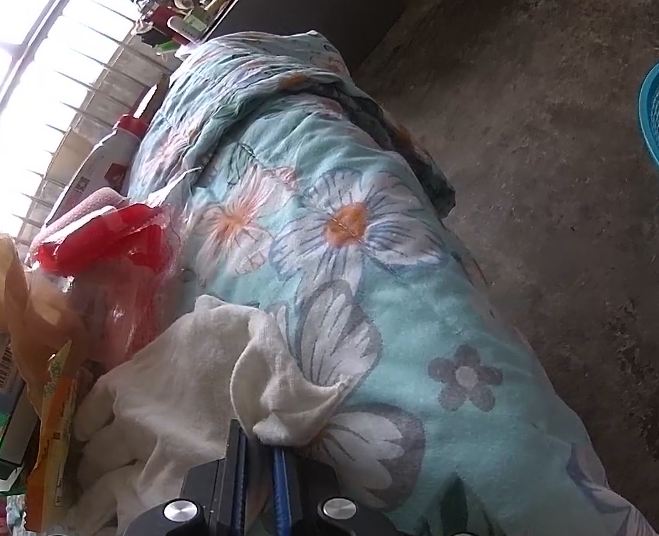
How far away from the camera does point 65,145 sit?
1.924 metres

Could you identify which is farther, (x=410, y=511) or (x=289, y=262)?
(x=289, y=262)

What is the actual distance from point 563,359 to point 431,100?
25.06 inches

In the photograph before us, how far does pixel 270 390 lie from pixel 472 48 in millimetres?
1009

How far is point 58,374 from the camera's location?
5.87 inches

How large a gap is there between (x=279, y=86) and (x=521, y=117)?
64.1cm

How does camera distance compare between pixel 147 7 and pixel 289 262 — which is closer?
pixel 289 262

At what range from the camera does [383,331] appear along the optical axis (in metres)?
0.109

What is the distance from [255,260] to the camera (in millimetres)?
160

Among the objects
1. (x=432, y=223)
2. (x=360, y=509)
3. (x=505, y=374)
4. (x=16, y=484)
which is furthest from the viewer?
(x=16, y=484)

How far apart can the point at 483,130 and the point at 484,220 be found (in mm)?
210

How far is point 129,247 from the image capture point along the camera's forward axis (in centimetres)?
19.2

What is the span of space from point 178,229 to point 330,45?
19.50 inches

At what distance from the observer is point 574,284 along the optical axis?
0.523 m

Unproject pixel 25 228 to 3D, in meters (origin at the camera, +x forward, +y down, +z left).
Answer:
(2.011, -0.324, 1.848)

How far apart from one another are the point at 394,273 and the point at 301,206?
54 mm

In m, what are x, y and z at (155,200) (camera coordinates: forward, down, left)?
(0.230, -0.044, 0.104)

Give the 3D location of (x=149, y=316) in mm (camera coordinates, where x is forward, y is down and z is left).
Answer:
(179, 22, 85)

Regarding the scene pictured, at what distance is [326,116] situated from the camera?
0.199m

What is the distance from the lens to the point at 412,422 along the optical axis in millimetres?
90

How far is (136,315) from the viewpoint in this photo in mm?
173

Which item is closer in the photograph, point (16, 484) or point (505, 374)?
point (505, 374)

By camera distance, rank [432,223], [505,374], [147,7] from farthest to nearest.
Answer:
1. [147,7]
2. [432,223]
3. [505,374]
